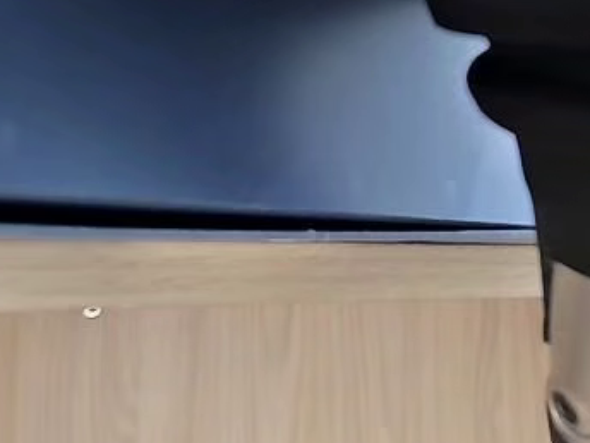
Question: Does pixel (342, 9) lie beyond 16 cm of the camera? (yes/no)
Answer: No

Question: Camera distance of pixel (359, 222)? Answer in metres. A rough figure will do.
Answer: 0.08 m

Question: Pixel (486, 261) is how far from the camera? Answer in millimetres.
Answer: 106 mm

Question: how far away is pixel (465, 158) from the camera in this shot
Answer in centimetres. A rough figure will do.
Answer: 9 cm

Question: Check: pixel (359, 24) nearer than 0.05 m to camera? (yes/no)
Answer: No

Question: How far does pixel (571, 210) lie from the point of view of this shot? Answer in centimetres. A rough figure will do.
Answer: 7 cm

